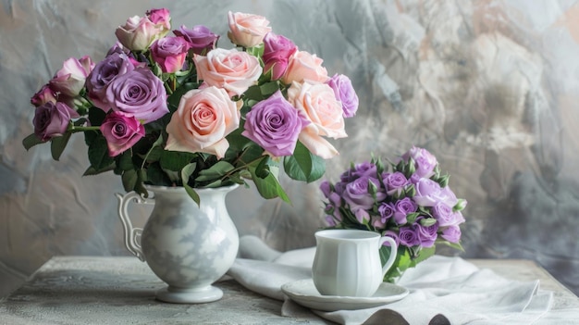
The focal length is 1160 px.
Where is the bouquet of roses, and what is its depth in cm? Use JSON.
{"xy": [198, 108], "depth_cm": 127.4}
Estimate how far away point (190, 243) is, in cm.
137.4
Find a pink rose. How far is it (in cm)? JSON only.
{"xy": [318, 117], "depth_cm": 130.5}
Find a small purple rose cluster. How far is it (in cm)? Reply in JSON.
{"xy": [398, 200], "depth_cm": 145.4}
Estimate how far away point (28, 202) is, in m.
1.734
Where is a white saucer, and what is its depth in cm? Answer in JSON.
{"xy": [340, 302], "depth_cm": 134.4}
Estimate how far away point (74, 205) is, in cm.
174.1
